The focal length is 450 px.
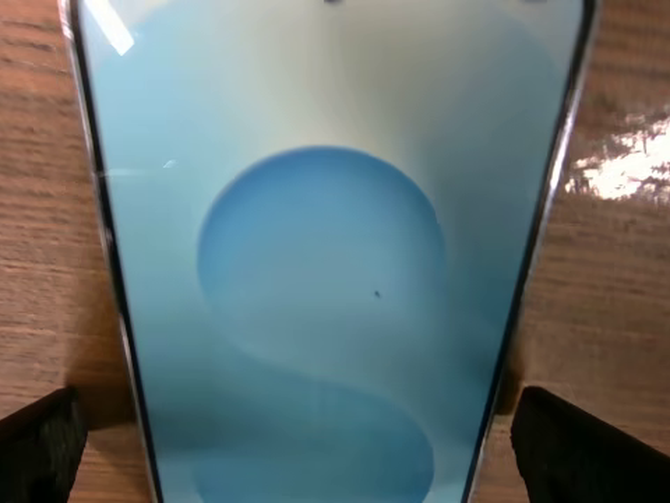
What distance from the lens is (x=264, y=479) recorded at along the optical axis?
0.336ft

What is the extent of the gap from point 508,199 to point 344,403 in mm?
51

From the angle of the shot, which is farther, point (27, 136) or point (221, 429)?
point (221, 429)

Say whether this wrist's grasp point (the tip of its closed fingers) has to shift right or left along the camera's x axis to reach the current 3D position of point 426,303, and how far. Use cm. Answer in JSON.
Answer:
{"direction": "right", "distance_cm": 2.5}

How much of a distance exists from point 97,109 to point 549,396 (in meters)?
0.096

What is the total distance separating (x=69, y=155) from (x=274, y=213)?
36mm

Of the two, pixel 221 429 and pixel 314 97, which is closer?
pixel 314 97

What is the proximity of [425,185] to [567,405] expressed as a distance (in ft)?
0.158

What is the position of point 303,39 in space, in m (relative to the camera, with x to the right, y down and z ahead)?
(-0.005, -0.032, 0.067)

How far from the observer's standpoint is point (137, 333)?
0.283 ft

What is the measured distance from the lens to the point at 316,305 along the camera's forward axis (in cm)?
8.5

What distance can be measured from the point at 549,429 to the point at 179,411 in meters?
0.073

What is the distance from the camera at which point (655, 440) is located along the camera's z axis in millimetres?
113

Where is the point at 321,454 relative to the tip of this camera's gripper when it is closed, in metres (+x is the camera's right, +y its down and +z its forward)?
(0.005, 0.011, 0.005)

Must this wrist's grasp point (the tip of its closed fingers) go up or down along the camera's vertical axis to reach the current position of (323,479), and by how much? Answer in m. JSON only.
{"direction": "down", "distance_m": 0.018}

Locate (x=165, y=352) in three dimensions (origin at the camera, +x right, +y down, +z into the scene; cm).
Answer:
(-3.4, 2.0, 8.8)

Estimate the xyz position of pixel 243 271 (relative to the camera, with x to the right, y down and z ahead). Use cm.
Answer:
(-1.7, 0.4, 8.1)

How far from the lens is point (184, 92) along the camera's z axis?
0.226 ft

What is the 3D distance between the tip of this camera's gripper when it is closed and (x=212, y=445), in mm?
21

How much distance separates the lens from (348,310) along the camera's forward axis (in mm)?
86

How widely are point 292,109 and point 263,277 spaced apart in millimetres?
30

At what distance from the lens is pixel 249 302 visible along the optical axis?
8.3cm

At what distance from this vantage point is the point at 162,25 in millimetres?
65

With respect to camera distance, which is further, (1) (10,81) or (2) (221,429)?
(2) (221,429)

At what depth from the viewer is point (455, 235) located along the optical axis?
0.083 metres
